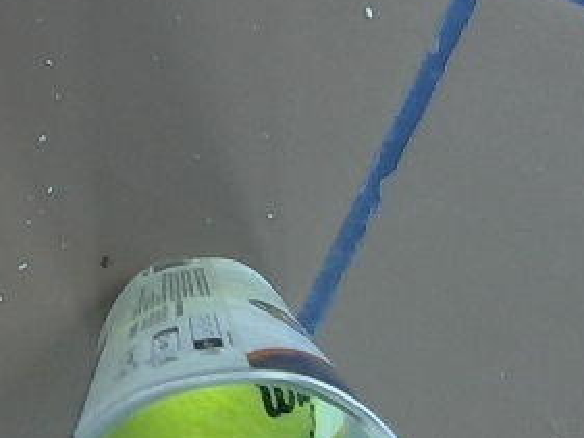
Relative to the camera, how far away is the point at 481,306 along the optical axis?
40.8cm

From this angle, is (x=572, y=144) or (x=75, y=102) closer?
(x=75, y=102)

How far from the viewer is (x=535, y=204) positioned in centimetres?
40.7

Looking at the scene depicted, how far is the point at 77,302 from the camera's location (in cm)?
38.8

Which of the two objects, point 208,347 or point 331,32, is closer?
point 208,347

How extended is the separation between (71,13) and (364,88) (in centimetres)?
12.2

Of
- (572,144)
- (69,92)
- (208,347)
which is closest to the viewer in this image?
(208,347)

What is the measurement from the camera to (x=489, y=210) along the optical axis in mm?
405

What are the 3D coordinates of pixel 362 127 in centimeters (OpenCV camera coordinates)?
(2.8, -3.7, 39.6)

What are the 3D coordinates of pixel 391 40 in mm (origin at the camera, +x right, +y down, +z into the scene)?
(40, -72, 394)

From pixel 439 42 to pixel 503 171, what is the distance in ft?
0.190

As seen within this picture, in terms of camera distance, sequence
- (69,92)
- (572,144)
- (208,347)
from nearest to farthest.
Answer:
(208,347) < (69,92) < (572,144)

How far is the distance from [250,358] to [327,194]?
20.3 centimetres

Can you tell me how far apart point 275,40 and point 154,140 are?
0.207ft

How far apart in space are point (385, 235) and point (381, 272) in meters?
0.015

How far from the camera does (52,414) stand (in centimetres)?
39.1

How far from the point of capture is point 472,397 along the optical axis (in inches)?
16.17

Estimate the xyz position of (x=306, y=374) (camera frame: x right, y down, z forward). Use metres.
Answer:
(0.003, 0.031, 0.196)

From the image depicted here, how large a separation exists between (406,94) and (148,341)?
0.658 ft

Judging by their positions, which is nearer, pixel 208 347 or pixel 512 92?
pixel 208 347

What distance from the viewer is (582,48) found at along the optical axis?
1.326 ft

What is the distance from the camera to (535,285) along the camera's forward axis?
410 mm

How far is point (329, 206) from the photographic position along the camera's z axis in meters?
0.397
